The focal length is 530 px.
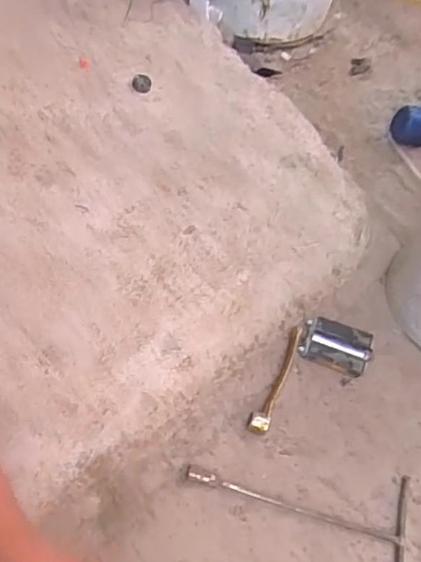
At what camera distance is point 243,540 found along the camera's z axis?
65.5cm

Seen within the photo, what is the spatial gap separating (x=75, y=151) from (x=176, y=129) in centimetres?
17.9

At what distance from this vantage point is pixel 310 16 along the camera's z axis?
1.254 metres

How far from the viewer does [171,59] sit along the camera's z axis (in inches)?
40.50

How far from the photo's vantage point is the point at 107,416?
0.667 meters

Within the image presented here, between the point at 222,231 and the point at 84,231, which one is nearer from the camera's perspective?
the point at 84,231

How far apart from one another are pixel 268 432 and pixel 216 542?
17.3cm

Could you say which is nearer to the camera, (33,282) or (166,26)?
(33,282)

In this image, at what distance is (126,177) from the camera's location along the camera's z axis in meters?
0.851

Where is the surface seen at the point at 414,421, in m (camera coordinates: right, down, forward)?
(0.284, 0.209, 0.825)

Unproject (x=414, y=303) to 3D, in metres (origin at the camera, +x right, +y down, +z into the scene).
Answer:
(0.292, 0.043, 0.889)

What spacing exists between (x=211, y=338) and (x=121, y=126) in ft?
1.231

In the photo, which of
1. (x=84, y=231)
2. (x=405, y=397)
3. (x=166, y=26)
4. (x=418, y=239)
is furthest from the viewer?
(x=166, y=26)

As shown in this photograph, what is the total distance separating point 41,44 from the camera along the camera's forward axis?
0.925 metres

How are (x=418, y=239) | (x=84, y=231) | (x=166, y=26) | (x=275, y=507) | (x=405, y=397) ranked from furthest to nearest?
(x=166, y=26)
(x=418, y=239)
(x=405, y=397)
(x=84, y=231)
(x=275, y=507)

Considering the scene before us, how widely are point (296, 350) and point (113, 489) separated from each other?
351 millimetres

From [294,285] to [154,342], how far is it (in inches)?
10.37

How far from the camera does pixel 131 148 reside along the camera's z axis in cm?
87.5

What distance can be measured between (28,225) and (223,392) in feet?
1.206

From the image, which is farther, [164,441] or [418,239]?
[418,239]

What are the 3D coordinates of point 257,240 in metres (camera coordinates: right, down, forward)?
(0.062, -0.055, 0.867)

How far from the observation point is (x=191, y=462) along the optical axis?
2.286ft

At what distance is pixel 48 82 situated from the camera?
0.875 m
